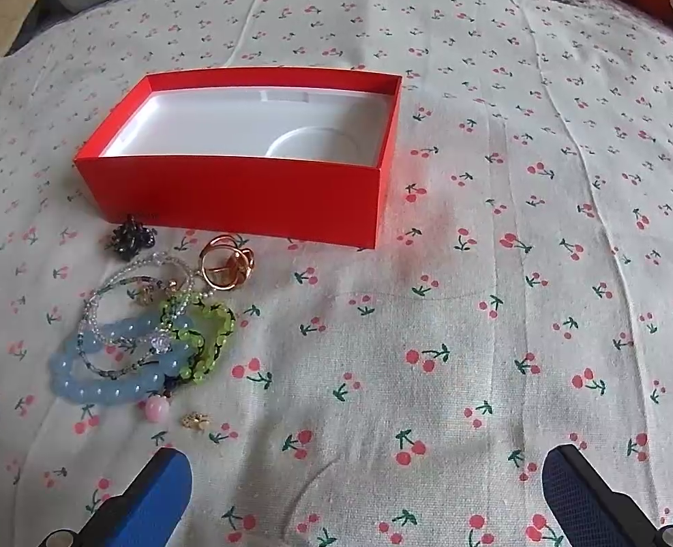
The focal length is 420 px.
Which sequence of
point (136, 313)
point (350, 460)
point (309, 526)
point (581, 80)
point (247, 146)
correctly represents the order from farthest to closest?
point (581, 80)
point (247, 146)
point (136, 313)
point (350, 460)
point (309, 526)

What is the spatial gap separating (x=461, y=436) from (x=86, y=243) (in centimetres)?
24.1

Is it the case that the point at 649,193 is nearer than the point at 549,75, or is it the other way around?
the point at 649,193

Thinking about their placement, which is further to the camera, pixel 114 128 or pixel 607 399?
pixel 114 128

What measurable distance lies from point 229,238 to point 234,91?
3.93 inches

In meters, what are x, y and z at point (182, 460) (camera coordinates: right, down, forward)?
(-0.042, 0.048, 0.098)

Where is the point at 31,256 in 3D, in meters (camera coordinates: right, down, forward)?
(-0.204, -0.019, 0.228)

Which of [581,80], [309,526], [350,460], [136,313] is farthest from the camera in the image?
[581,80]

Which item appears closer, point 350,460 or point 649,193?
point 350,460

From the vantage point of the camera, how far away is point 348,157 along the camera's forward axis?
0.221m

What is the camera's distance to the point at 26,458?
15.0 cm

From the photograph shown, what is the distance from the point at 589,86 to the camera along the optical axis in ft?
1.079

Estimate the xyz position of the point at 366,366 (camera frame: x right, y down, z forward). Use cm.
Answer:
(1.3, 4.0, 17.8)

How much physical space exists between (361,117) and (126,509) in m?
0.221

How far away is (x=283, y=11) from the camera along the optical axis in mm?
381

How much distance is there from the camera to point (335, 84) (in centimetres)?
23.9

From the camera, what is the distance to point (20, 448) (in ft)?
0.503

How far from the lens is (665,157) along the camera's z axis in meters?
0.267

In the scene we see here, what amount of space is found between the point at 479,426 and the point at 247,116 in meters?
0.213

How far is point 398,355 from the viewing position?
179mm

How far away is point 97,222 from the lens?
245mm

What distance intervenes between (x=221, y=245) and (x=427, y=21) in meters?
0.314

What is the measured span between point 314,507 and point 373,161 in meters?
0.165
